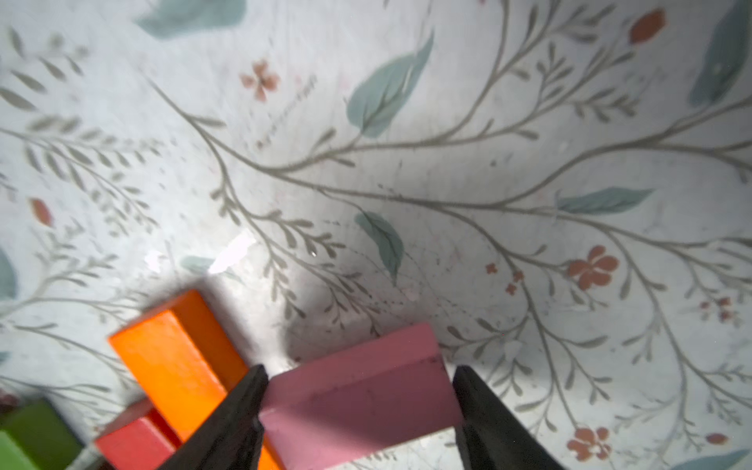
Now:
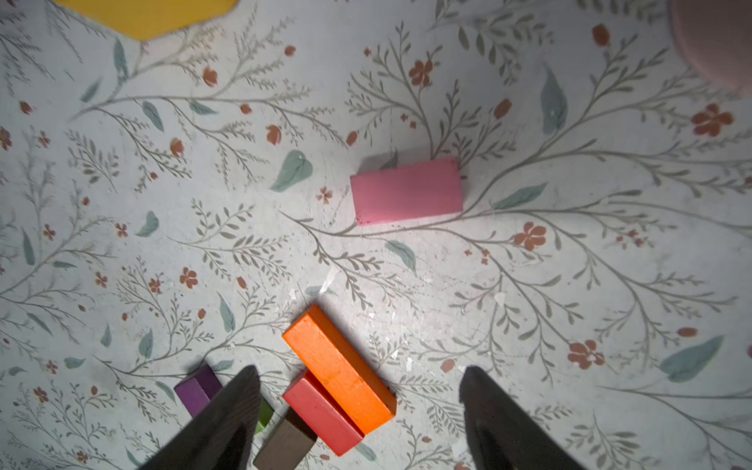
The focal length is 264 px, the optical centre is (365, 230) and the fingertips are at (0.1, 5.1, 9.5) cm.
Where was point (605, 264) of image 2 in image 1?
[669, 335]
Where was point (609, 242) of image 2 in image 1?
[690, 306]
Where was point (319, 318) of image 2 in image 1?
[195, 318]
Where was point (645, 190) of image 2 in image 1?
out of view
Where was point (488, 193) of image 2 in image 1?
[560, 179]
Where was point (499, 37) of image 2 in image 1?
out of view
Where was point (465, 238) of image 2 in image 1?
[495, 243]
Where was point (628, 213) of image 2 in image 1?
[733, 272]
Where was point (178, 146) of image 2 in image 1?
out of view
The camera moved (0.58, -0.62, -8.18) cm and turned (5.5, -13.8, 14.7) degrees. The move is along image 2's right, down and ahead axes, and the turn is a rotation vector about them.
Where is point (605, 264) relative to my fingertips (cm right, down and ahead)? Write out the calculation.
Same point in image 1: (669, 335)
Lens distortion: small
Without the rotation = (669, 335) rotated by (-5.5, 13.8, -14.7) degrees = (935, 288)
Shift in x = 935 - 605 = 330 px
Pixels from centre = 935 - 365 = 570 px
Depth = (focal length * move right - pixels from centre * move ahead) / shift = (264 * 0.58 - 570 * (-8.18)) / 330 = (153.12 - (-4662.6)) / 330 = 4815.72 / 330 = 14.6 cm
Right of the camera = (x - centre x) * depth / focal length = (605 - 365) * 14.6 / 264 = 13.3 cm
Down from the camera = (y - centre y) * depth / focal length = (264 - 230) * 14.6 / 264 = 1.9 cm
Offset = (right, down, depth) - fingertips = (13.3, 1.9, 14.6) - (0.1, 5.1, 9.5) = (13.2, -3.2, 5.1) cm
If I closed now, would that point be between the fingertips? no
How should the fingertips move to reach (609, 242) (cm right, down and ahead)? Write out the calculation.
Same point in image 1: (690, 306)
Lens distortion: small
Without the rotation = (690, 306) rotated by (-5.5, 13.8, -14.7) degrees = (958, 237)
Shift in x = 958 - 609 = 349 px
Pixels from centre = 958 - 365 = 593 px
Depth = (focal length * move right - pixels from centre * move ahead) / shift = (264 * 0.58 - 593 * (-8.18)) / 349 = (153.12 - (-4850.74)) / 349 = 5003.86 / 349 = 14.3 cm
Right of the camera = (x - centre x) * depth / focal length = (609 - 365) * 14.3 / 264 = 13.2 cm
Down from the camera = (y - centre y) * depth / focal length = (242 - 230) * 14.3 / 264 = 0.7 cm
Offset = (right, down, depth) - fingertips = (13.2, 0.7, 14.3) - (0.1, 5.1, 9.5) = (13.1, -4.4, 4.8) cm
If I closed now, would that point be between the fingertips? no
